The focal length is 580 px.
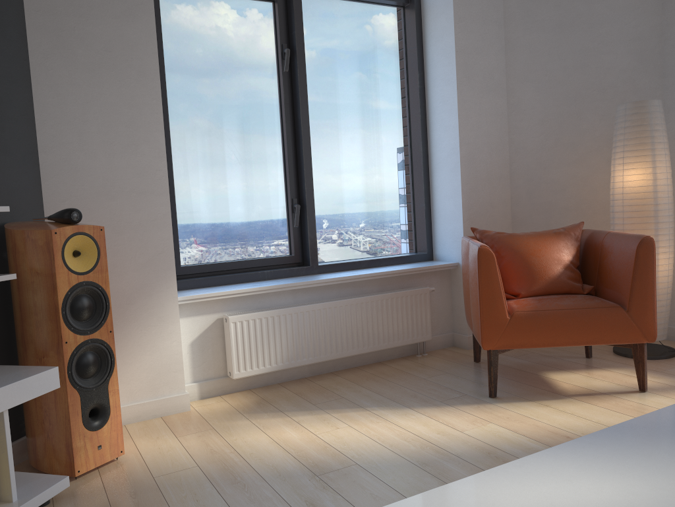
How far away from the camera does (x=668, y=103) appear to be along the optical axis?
3828 mm

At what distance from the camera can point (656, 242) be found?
3468 mm

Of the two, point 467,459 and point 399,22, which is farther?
point 399,22

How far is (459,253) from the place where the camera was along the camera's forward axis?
13.2ft

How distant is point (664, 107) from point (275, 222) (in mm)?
2674

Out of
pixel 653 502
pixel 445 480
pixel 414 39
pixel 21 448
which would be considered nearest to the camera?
pixel 653 502

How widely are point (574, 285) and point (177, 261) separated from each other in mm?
2263

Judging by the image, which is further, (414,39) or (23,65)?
(414,39)

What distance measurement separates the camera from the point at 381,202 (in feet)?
13.8

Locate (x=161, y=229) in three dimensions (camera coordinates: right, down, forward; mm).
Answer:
(-906, -124, 3016)

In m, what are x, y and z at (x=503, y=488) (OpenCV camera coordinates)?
(0.33, 0.47, 1.16)

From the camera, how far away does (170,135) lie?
11.4ft

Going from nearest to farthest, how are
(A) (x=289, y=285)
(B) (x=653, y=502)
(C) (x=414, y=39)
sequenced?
1. (B) (x=653, y=502)
2. (A) (x=289, y=285)
3. (C) (x=414, y=39)

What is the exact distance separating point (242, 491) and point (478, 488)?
4.09 feet

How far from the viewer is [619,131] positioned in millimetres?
3559

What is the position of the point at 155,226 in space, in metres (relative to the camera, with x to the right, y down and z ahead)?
(-0.94, -0.14, 3.00)

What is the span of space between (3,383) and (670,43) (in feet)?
13.6

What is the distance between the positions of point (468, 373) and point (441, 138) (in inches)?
64.6

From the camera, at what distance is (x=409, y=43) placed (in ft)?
13.9

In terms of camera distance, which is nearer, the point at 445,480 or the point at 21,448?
the point at 445,480

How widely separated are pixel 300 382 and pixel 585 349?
5.83ft

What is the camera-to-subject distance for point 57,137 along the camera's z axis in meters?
2.77

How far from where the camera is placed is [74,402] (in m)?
2.31
